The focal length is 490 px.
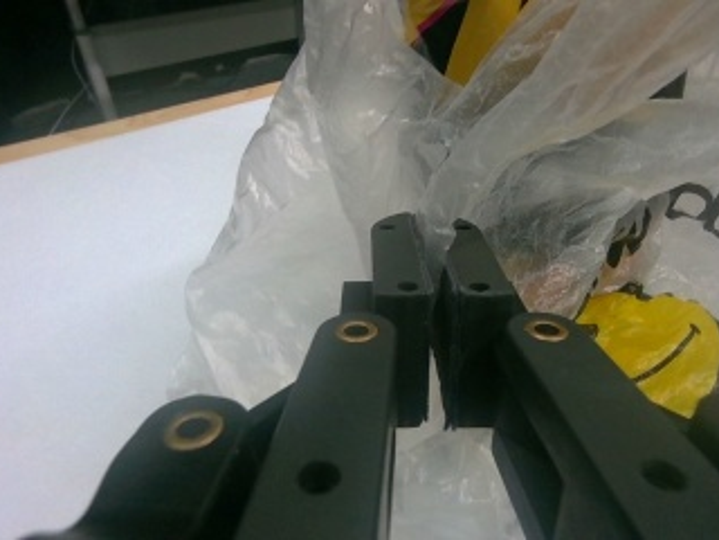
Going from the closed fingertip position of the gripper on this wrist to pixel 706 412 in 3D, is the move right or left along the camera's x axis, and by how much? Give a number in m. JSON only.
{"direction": "right", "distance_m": 0.026}

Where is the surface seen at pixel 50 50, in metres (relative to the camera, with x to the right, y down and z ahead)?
(-0.968, -0.689, 1.584)

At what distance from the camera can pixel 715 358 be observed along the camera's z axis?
20.6 centimetres

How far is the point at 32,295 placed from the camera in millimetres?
275

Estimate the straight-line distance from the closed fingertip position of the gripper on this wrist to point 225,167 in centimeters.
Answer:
30.6

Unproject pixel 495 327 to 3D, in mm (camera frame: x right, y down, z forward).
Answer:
(23, 10, 82)

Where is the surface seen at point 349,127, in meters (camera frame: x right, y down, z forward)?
(-0.003, -0.042, 0.143)

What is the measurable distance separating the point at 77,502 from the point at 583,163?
215 mm

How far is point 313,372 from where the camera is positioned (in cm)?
6.8

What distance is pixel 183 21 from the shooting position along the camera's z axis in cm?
163.9

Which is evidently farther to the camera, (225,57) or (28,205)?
(225,57)

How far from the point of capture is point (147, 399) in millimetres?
226

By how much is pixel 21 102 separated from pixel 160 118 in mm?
1537

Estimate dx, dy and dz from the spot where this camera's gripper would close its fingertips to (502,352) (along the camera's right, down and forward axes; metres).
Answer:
(0.006, 0.011, -0.035)

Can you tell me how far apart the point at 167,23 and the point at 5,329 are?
165.3cm

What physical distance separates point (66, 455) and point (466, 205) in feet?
0.64

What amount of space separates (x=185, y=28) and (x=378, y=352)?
73.87 inches

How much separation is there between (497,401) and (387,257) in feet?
0.11

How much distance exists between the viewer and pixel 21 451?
207 mm

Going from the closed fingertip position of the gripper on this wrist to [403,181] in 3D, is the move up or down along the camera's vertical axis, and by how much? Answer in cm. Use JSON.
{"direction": "up", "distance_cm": 2.7}

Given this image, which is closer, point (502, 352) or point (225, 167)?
point (502, 352)

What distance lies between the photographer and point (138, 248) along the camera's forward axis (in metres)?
0.31

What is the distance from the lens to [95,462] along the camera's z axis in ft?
0.67

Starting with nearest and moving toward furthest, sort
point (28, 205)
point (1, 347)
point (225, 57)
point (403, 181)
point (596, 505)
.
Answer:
point (596, 505), point (403, 181), point (1, 347), point (28, 205), point (225, 57)

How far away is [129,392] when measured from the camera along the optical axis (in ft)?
0.75

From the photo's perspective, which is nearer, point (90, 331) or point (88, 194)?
point (90, 331)

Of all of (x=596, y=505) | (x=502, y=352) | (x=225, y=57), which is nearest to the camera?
(x=596, y=505)
